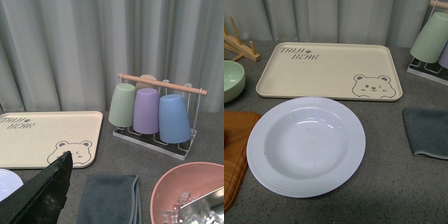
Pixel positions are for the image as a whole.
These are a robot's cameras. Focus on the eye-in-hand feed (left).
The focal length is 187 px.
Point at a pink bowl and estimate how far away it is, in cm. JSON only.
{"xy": [191, 190], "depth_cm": 35.7}
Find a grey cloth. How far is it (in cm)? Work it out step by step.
Location: (108, 198)
Opposite edges: (80, 199), (140, 199)
Size in pixels = 140 - 80 = 60 px
Physical size ~ 12.6 cm
Distance = focal length * physical size / size in pixels = 187 * 12.6 / 60 = 39.3 cm
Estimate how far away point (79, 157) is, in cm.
50.4
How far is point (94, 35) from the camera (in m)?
0.60
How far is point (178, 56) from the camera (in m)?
0.64
